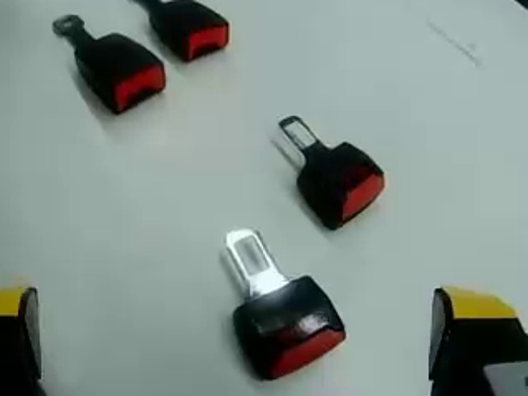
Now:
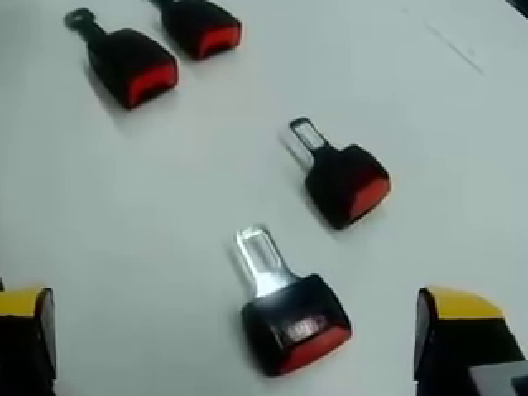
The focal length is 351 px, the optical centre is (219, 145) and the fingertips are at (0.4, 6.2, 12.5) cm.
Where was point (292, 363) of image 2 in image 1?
[284, 367]
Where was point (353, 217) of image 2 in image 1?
[346, 217]
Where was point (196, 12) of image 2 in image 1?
[184, 13]
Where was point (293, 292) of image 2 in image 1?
[285, 294]
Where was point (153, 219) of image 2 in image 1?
[142, 223]
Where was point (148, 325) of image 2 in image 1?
[139, 331]
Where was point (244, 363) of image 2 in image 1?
[236, 367]
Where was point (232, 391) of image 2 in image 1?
out of view
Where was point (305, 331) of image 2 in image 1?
[298, 334]
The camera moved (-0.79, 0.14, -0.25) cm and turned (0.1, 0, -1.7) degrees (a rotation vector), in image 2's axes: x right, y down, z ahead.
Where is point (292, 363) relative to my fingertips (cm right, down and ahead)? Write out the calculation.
Same point in image 1: (284, 367)
Lens distortion: too large to triangulate
Depth by eye ≈ 15.7 cm
Right of the camera ≈ 3.8 cm
Down from the camera ≈ 11.5 cm
Offset = (right, down, depth) - fingertips = (3.8, 11.5, 15.7) - (0.4, 6.2, 12.5) = (3.4, 5.3, 3.2) cm
Between the fingers? no
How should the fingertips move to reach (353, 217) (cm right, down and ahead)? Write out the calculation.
Same point in image 1: (346, 217)
Lens distortion: small
Without the rotation = (346, 217) rotated by (-0.1, 0, 1.7) degrees = (344, 221)
Shift in x = 344 - 353 = -9 px, too small to triangulate
Depth by eye ≈ 22.6 cm
Right of the camera ≈ 9.2 cm
Down from the camera ≈ 5.0 cm
Offset = (right, down, depth) - fingertips = (9.2, 5.0, 22.6) - (0.4, 6.2, 12.5) = (8.8, -1.2, 10.1) cm
Between the fingers? no
